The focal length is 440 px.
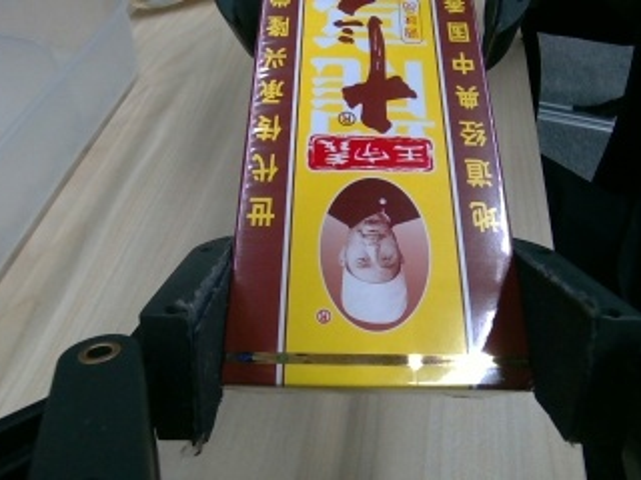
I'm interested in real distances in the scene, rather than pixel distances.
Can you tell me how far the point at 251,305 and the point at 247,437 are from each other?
104mm

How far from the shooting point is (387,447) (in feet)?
0.54

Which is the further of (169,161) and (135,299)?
(169,161)

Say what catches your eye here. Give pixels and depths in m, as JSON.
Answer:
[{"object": "box", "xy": [371, 189], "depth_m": 0.088}]

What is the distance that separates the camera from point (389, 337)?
0.08m

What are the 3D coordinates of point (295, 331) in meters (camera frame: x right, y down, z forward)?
(-0.005, 0.017, 0.081)

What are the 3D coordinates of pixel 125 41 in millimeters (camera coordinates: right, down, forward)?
(-120, -122, 268)

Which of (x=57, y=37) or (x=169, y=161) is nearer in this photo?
(x=169, y=161)

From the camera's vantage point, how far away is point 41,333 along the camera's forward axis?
0.18m

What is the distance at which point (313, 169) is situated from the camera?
0.09 meters

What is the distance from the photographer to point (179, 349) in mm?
66

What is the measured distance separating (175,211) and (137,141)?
0.06m

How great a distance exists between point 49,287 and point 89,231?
0.109 feet

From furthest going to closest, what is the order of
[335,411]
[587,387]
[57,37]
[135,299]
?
[57,37]
[135,299]
[335,411]
[587,387]

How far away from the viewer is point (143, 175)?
0.24m

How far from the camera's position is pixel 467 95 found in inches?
3.74

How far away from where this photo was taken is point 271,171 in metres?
0.09

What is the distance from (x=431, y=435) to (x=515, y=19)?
5.76 inches
